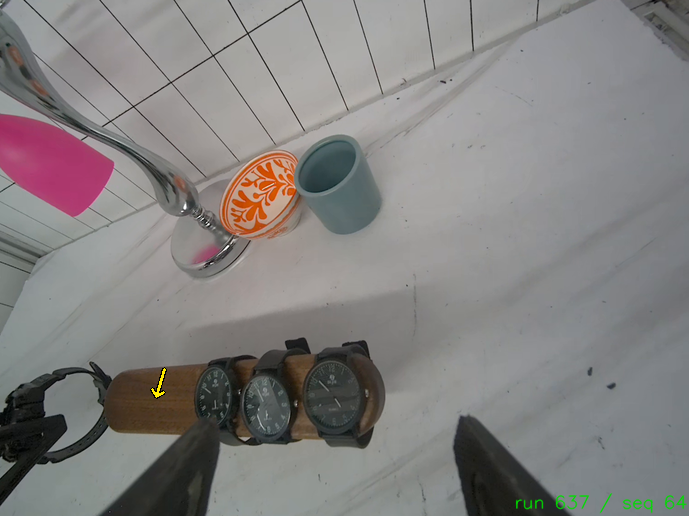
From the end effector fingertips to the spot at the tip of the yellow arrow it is 0.227 m.
